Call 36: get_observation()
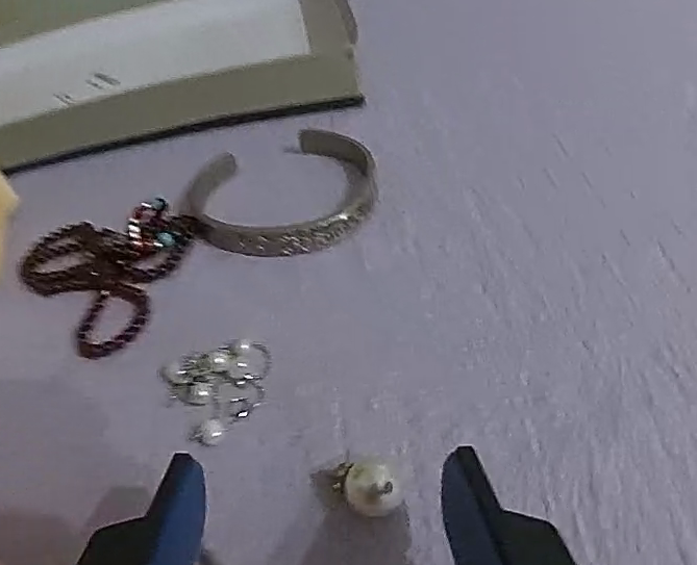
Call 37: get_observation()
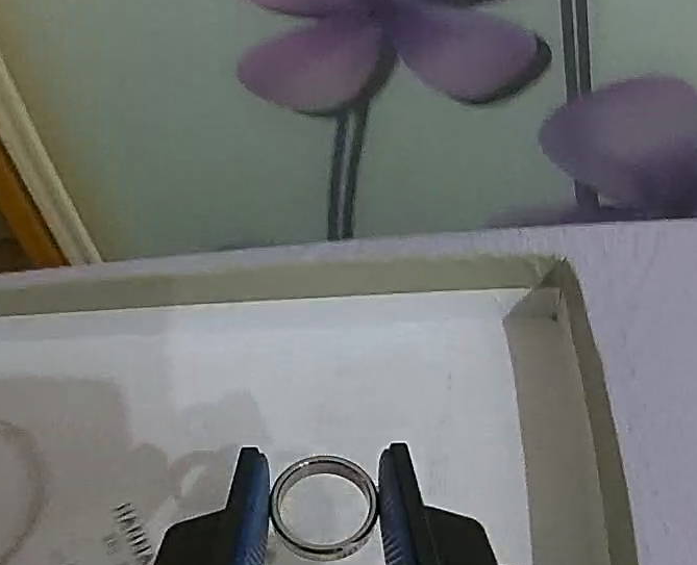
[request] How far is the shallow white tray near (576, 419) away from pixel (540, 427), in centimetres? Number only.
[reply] 1.3
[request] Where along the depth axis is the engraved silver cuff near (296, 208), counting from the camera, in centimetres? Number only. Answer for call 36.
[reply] 21.9
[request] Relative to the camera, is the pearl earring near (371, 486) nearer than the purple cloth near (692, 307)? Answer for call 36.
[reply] Yes
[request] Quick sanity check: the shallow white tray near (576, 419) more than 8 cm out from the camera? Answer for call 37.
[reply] Yes
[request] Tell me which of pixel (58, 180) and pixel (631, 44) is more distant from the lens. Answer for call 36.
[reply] pixel (631, 44)
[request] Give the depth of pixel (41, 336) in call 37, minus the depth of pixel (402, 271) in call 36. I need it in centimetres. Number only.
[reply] 5.5
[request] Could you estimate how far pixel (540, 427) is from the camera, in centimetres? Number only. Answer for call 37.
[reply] 19.1
